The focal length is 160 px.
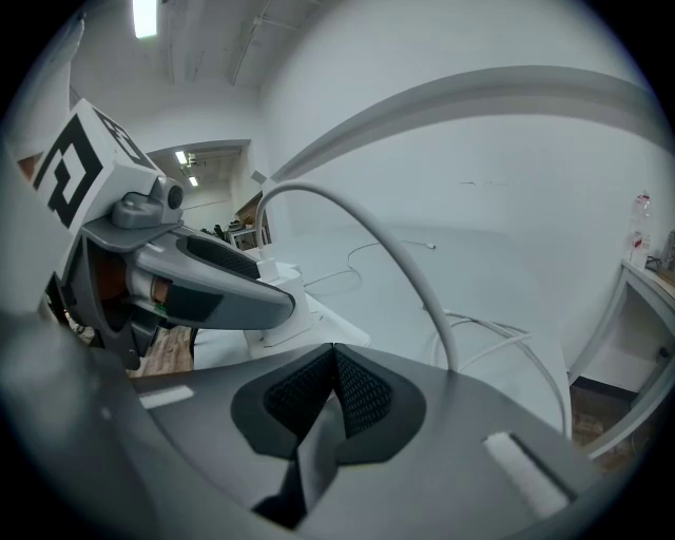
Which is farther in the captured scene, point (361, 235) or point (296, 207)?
point (296, 207)

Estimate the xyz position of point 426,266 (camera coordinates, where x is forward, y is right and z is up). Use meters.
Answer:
(0.313, 0.190, 0.001)

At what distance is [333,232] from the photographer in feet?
3.03

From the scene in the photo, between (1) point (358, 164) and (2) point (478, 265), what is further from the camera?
(1) point (358, 164)

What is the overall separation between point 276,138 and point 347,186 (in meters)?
1.39

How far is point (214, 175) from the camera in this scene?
445.1cm

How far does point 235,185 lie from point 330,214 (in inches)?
205.43

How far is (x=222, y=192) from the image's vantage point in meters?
4.80

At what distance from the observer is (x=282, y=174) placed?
81.42 inches

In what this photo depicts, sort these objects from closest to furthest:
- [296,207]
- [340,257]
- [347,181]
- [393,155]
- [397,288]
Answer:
1. [397,288]
2. [340,257]
3. [393,155]
4. [347,181]
5. [296,207]

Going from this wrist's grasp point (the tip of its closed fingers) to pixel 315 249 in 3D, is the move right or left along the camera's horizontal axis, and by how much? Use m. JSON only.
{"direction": "left", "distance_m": 0.073}

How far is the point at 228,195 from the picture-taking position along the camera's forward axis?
195.39 inches

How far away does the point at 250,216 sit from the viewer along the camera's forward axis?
3.99 m

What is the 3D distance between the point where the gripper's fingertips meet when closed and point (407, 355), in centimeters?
8.3

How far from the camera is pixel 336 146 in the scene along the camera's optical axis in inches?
47.53

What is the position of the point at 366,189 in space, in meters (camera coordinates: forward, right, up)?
(1.139, 0.223, 0.594)

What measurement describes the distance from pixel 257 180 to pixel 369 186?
222.1cm

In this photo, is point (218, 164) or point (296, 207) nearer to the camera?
point (296, 207)

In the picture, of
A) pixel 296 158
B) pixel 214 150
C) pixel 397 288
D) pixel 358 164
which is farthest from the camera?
pixel 214 150

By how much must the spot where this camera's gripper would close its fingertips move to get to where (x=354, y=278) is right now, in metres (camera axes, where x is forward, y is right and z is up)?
(0.200, 0.041, 0.029)

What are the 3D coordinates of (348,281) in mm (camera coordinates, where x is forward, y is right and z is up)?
(302, 21, -27)

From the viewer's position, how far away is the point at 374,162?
100.3 centimetres

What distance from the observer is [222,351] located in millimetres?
155

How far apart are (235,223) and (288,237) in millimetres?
2309

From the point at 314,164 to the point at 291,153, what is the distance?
1.002 ft

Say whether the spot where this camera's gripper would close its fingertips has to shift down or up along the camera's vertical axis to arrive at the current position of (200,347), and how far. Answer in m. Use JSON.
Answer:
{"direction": "down", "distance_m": 0.055}

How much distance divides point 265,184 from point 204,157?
3.30 metres
